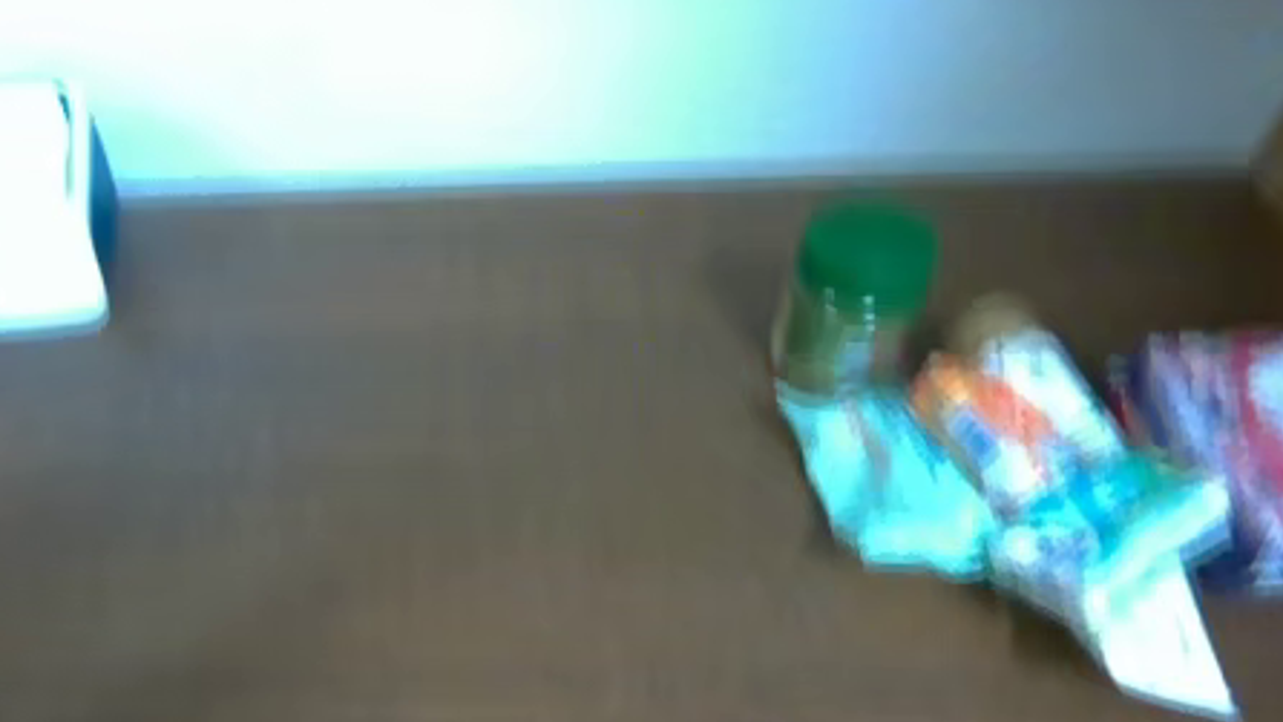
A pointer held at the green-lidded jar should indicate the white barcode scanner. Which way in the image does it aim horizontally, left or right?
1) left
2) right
1)
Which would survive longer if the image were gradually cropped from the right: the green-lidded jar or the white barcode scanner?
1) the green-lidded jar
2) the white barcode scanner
2)
